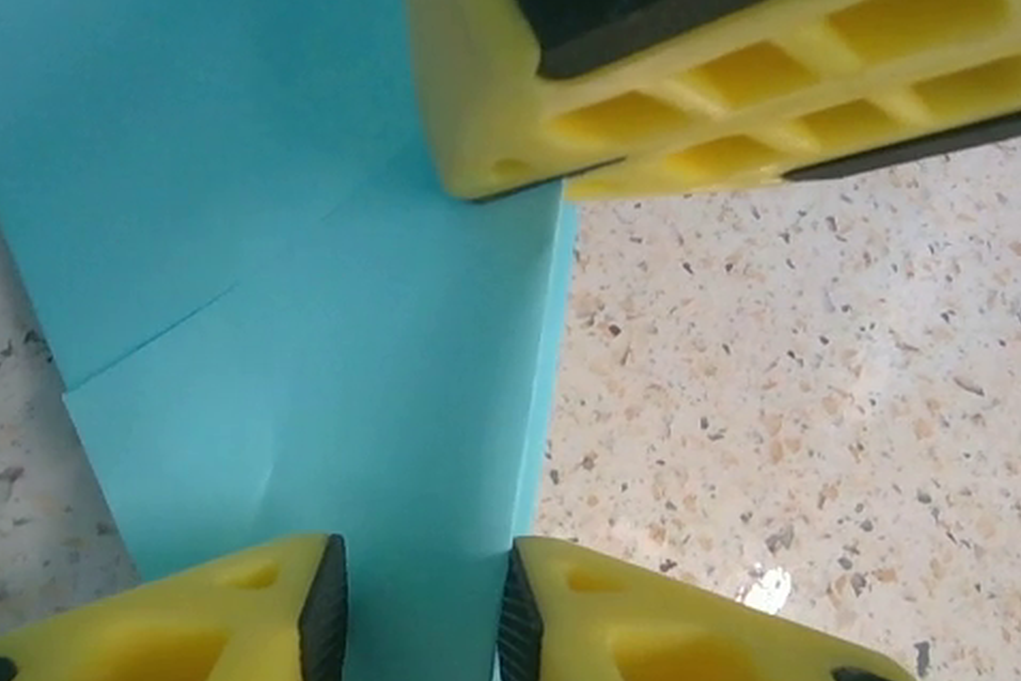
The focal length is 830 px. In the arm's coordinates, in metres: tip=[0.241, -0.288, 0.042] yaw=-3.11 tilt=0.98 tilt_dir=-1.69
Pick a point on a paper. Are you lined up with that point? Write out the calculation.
Paper: pixel (304, 342)
Going straight down, the gripper lands at: (405, 587)
Gap right in the image ≈ -0.014 m
Gap up in the image ≈ 0.031 m
Image right, in the arm's axes = (cos(yaw), sin(yaw)) = (cos(-3.11), sin(-3.11)) = (-1.000, -0.032)
Image up, in the arm's axes = (-sin(yaw), cos(yaw)) = (0.032, -1.000)
Move = gap right × image right + gap up × image up = -0.014 × (-1.000, -0.032) + 0.031 × (0.032, -1.000) = (0.015, -0.031) m
Goal = tip + move = (0.241, -0.288) + (0.015, -0.031) = (0.256, -0.319) m
Length of the move = √(0.015² + (-0.031)²) = 0.034 m
Lined up (within 0.02 m)? 0.034 ≥ 0.02, so no
